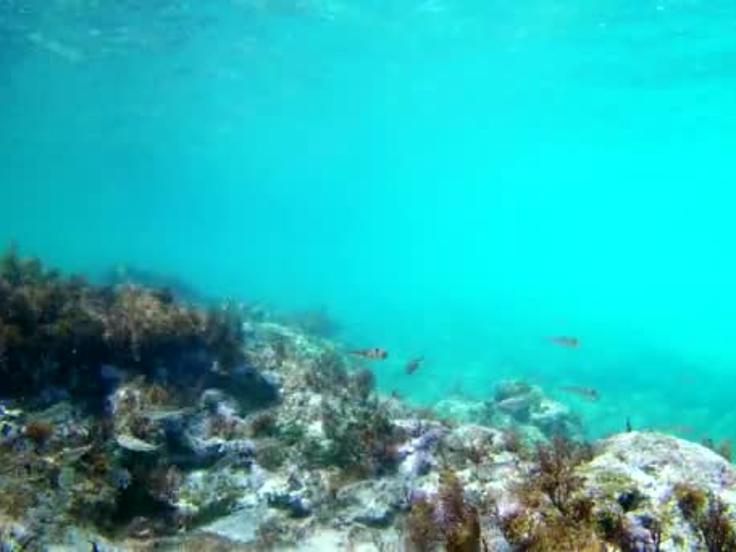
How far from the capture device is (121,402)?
6970mm

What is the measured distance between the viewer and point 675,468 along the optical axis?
4356mm

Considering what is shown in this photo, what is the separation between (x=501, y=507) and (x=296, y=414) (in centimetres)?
429

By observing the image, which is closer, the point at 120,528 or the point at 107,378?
the point at 120,528

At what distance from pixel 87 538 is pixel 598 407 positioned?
2042 centimetres

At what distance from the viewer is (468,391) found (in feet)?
68.1

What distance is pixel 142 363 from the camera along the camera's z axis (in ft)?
26.3

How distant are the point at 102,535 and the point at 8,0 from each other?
2446 cm

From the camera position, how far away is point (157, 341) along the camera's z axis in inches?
324

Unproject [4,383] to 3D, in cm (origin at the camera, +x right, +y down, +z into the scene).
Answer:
(-456, 135, 688)

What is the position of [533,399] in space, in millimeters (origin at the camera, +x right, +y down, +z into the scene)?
(4591, 3422, 14679)

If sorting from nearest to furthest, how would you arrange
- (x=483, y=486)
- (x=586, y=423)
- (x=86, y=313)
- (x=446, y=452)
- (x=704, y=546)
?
(x=704, y=546)
(x=483, y=486)
(x=446, y=452)
(x=86, y=313)
(x=586, y=423)

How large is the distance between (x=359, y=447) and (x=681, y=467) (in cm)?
382

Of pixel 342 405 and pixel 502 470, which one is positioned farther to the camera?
pixel 342 405

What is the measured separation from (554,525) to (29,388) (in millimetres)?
6489

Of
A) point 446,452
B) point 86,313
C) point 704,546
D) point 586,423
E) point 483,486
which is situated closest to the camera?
point 704,546

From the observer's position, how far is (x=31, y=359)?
7181 mm

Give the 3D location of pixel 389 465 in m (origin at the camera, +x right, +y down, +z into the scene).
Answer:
(0.28, 2.40, 6.77)

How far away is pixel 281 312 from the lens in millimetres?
28326

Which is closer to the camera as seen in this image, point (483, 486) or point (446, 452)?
point (483, 486)

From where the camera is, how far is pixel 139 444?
5927 mm

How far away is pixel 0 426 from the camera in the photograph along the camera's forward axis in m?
6.26

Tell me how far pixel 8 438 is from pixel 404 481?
445cm
